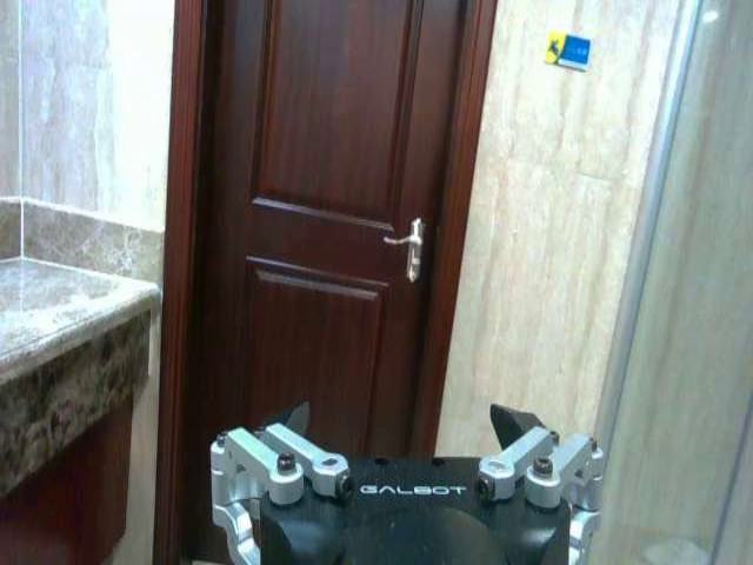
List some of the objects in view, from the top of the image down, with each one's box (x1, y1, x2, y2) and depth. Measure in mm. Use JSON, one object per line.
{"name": "dark brown wooden door", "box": [186, 0, 464, 558], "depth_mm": 1088}
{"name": "glass shower panel", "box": [592, 0, 753, 565], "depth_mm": 892}
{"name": "blue and yellow sign", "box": [546, 32, 591, 71], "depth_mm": 1013}
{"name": "marble countertop", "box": [0, 259, 160, 386], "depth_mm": 738}

